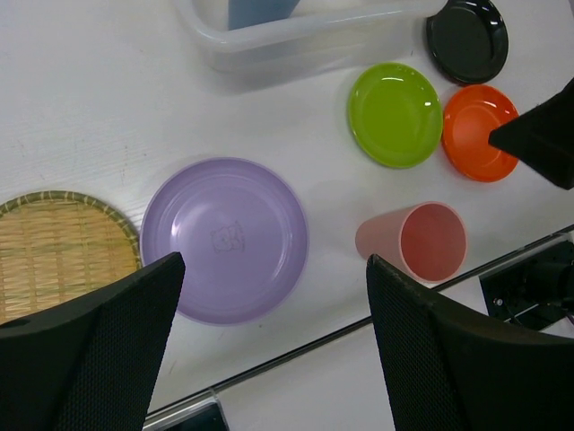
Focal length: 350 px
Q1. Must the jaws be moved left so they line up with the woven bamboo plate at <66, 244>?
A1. yes

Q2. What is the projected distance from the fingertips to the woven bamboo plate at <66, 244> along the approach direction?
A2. 13.8 centimeters from the fingertips.

